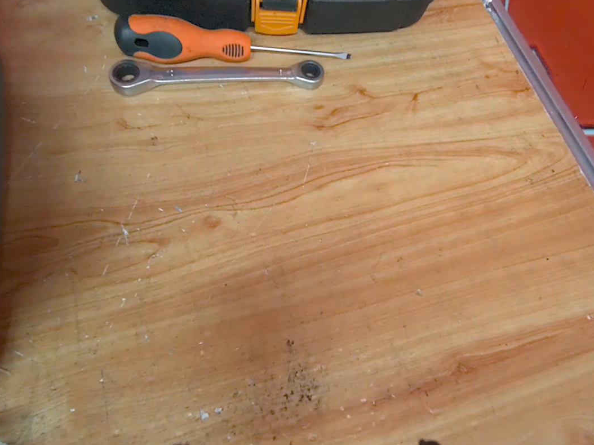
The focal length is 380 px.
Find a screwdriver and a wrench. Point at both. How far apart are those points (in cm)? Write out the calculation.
Screwdriver: pixel (165, 40), depth ≈ 23.8 cm
Wrench: pixel (134, 78), depth ≈ 24.0 cm
Difference in the image plane ≈ 2.9 cm
Depth difference = 24.0 - 23.8 = 0.2 cm
Straight-line distance = √(difference in the image plane² + depth difference²) = √(2.9² + 0.2²) = 2.9 cm
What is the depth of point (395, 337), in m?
0.211
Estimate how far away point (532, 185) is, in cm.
26.4
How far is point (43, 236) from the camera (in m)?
0.204
